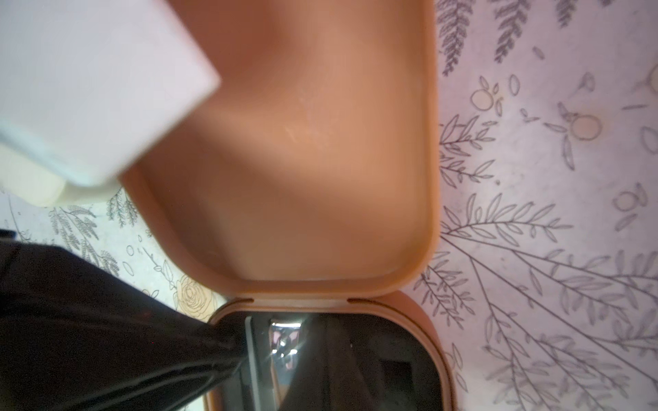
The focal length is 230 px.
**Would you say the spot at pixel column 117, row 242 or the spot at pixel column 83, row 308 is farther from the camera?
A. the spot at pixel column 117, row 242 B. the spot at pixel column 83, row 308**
A. the spot at pixel column 117, row 242

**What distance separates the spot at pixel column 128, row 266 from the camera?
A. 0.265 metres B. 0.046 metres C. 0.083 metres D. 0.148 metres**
D. 0.148 metres

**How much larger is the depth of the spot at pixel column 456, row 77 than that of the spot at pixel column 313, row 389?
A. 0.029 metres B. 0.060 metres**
A. 0.029 metres

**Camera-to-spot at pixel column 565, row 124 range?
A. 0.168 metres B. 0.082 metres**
B. 0.082 metres

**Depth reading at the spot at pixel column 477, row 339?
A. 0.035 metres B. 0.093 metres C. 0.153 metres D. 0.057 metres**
B. 0.093 metres

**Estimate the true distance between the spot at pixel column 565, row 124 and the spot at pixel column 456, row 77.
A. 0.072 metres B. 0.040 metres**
B. 0.040 metres

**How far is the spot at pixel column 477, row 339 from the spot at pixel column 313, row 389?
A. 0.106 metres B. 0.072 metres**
B. 0.072 metres

